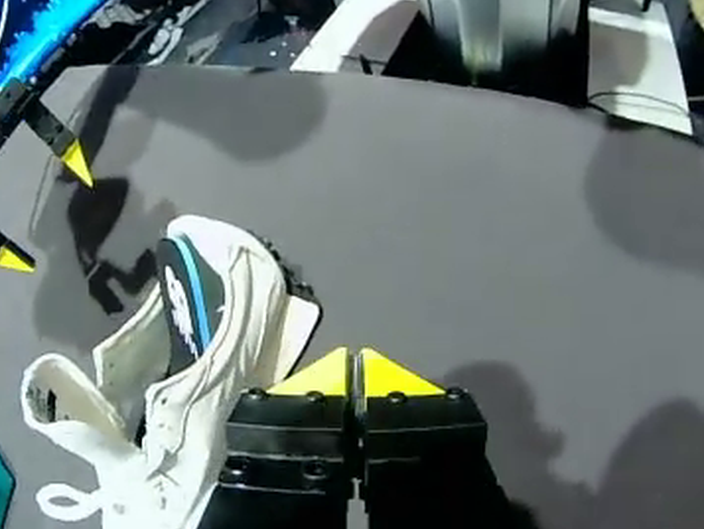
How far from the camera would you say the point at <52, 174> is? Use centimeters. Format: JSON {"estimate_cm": 53.3}
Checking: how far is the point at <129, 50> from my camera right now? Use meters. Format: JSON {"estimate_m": 2.269}
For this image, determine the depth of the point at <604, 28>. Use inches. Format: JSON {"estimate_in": 26.2}
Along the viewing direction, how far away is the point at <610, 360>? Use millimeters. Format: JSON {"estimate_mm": 252}
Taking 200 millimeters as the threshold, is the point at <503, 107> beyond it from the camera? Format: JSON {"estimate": true}
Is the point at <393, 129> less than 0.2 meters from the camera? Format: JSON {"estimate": false}
